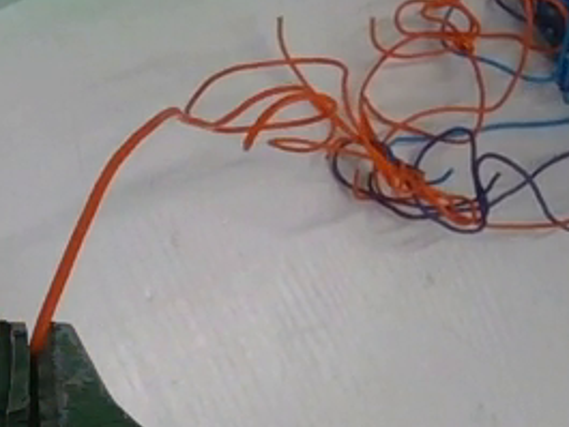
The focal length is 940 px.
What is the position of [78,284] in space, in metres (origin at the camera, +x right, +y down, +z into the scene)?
(-0.080, 0.028, 0.358)

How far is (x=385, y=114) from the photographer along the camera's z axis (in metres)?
0.404

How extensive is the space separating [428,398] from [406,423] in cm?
1.3

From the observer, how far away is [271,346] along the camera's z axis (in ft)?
1.229

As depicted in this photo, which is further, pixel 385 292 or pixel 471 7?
pixel 471 7

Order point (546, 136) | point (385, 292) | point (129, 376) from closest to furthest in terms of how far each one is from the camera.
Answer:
point (129, 376), point (385, 292), point (546, 136)

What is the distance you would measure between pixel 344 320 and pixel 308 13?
0.128 m

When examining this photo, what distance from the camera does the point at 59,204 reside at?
362 mm

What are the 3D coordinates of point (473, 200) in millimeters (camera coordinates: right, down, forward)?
(73, -5, 406)

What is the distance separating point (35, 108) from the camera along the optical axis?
0.366m

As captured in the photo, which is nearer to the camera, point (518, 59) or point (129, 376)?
point (129, 376)

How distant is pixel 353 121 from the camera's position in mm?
400

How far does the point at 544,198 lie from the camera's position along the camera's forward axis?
41.5 centimetres

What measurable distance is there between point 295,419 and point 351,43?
0.510 feet

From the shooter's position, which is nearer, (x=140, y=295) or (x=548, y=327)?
(x=140, y=295)

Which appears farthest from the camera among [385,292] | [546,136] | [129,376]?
[546,136]

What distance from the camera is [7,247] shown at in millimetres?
353

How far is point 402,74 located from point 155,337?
150mm

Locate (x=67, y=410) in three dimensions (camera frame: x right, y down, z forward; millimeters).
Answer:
(-23, 22, 99)

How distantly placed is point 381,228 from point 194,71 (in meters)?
0.098

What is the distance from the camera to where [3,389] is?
105mm

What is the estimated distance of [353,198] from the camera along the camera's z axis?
0.394 m

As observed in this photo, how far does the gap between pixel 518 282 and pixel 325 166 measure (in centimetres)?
8.9
